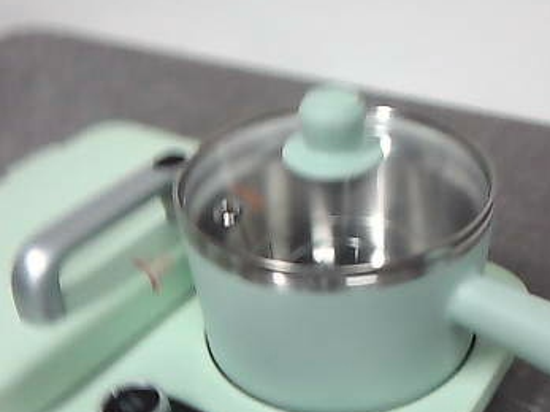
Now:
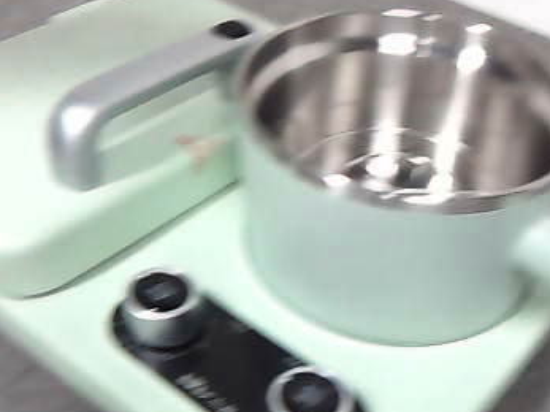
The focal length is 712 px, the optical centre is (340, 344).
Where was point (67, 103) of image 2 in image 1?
[27, 249]
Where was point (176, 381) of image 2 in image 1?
out of view
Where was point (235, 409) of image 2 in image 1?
out of view
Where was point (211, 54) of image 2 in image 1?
[151, 184]
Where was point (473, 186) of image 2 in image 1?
[403, 255]
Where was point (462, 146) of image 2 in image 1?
[389, 222]
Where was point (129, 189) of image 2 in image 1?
[89, 314]
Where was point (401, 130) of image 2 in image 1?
[333, 217]
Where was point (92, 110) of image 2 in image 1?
[50, 251]
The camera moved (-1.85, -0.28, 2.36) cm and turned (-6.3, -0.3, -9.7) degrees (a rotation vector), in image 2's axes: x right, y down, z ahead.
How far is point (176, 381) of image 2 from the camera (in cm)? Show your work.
Match in image 1: out of view, so can't triangulate
Depth by eye: about 30.6 cm
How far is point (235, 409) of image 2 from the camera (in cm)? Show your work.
Match in image 1: out of view, so can't triangulate
Depth by eye: about 29.8 cm
